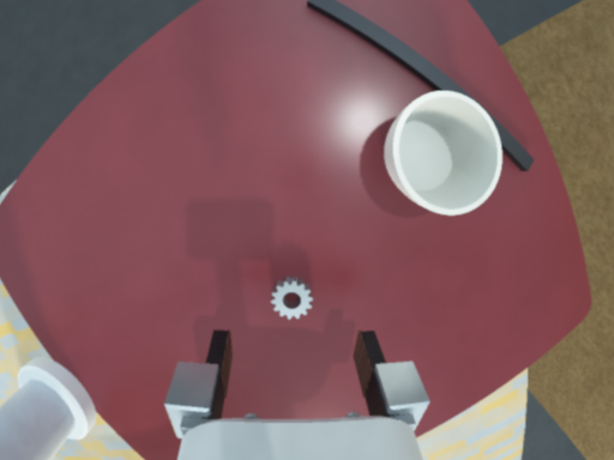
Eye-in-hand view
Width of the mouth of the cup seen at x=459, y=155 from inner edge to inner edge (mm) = 55 mm
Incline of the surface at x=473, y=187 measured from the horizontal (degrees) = 84 degrees
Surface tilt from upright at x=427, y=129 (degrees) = 89 degrees
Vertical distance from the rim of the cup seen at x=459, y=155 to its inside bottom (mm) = 42 mm
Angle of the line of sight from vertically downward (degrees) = 10 degrees
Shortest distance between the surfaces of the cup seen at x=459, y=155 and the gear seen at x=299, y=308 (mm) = 77 mm
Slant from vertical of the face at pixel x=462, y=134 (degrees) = 11 degrees
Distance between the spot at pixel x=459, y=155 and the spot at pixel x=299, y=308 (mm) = 134 mm
